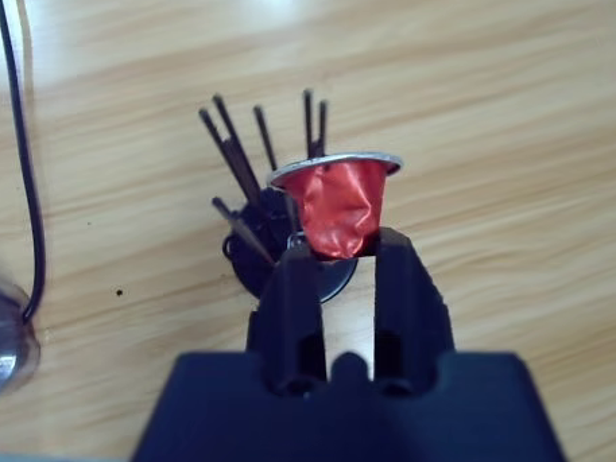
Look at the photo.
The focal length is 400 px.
How much more distant from the viewpoint is the spot at pixel (198, 187) than the red capsule seen at (336, 204)? [millimetres]
=> 243 mm.
I'd like the distance from the camera to the spot at pixel (615, 68). [millimetres]
=> 384 mm.
From this vantage point, how far off is the spot at pixel (600, 78)? [millimetres]
=> 381 mm.
